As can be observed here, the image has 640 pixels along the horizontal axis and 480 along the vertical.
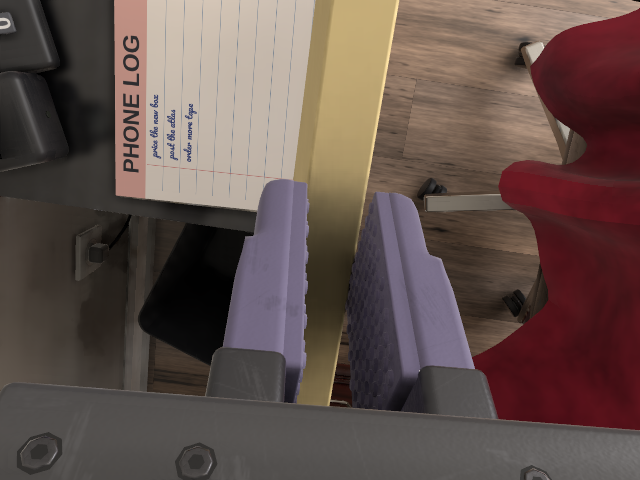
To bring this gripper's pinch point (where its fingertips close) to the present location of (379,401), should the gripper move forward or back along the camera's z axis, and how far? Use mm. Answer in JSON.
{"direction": "back", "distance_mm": 40}

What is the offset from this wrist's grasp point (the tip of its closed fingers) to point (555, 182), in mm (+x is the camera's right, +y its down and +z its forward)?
(144, -36, 173)

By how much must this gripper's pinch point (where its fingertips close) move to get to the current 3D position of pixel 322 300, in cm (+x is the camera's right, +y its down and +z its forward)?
(-0.2, 1.6, 0.6)

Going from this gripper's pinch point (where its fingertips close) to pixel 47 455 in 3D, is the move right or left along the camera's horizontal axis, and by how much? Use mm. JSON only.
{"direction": "left", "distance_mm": 34}

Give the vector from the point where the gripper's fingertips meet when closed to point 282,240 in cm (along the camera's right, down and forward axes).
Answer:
(-1.0, -0.1, -3.2)

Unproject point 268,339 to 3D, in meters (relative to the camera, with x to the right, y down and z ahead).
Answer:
(-0.008, 0.016, 0.081)

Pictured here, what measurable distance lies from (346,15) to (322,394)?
4.09 inches

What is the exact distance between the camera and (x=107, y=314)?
1.04 meters

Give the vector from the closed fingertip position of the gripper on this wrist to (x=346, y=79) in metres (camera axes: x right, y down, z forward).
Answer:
(0.004, -0.040, -0.012)

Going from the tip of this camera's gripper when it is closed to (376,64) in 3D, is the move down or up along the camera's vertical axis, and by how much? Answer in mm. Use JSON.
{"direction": "up", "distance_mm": 43}

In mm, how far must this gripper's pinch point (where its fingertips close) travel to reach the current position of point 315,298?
17

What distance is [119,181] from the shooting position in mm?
399

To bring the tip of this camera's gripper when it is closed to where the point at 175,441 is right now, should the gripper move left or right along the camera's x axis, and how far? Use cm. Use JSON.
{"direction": "left", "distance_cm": 2.0}

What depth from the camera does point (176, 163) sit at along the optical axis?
0.40 meters

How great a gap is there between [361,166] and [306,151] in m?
0.02

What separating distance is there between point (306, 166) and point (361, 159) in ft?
0.05

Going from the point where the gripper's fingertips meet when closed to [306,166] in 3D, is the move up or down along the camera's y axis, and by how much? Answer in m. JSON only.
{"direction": "up", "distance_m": 0.021}

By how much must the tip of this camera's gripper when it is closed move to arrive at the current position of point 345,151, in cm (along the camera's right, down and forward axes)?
(0.4, -2.3, -0.7)

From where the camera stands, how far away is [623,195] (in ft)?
0.83

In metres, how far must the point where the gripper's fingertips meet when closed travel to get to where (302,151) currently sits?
0.04
